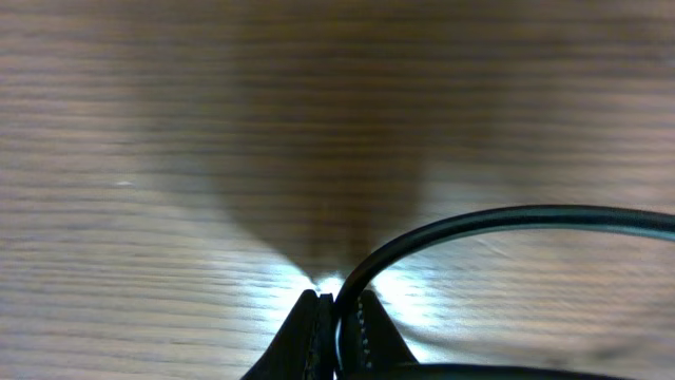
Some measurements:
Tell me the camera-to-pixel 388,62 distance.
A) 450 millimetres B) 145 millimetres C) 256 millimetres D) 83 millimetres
D
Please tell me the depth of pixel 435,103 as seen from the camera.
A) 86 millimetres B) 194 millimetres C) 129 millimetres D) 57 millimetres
A
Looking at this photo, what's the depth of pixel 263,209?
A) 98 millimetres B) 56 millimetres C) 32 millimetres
A
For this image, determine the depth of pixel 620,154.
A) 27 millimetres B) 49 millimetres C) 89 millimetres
C
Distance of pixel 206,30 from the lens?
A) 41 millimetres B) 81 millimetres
B
